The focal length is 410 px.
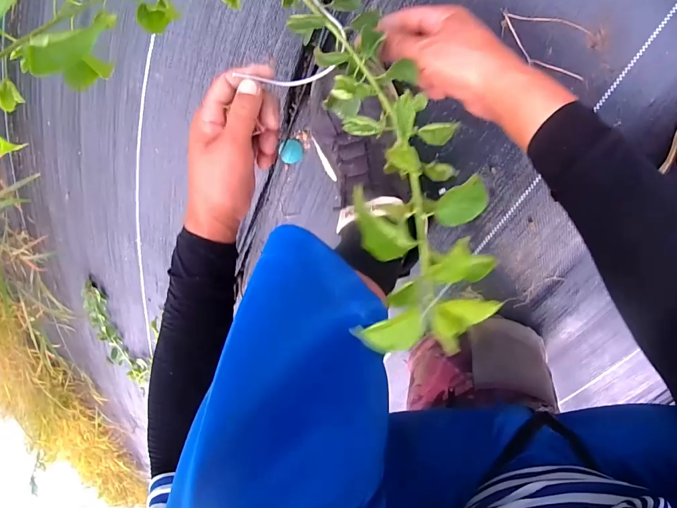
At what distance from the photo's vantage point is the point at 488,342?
0.576 m

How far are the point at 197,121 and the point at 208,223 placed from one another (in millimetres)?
79

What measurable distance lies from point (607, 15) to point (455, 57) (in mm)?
219

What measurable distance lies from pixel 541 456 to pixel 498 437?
0.048 meters

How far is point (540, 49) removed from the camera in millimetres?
336

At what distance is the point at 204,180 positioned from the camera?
301 mm

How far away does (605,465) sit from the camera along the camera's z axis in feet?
0.978

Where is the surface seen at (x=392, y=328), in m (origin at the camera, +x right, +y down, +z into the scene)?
(0.023, 0.034, 0.184)

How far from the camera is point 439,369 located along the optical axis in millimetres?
574

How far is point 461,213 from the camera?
20.3 centimetres

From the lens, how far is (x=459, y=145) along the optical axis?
0.436 m

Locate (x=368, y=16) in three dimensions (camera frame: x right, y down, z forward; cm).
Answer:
(1.1, -16.5, 25.6)

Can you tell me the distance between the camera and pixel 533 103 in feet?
0.717

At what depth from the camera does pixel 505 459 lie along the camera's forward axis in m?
0.327

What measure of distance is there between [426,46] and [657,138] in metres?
0.339

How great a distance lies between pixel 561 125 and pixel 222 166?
0.238m

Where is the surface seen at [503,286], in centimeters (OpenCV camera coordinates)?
(24.4, 5.1, 57.6)
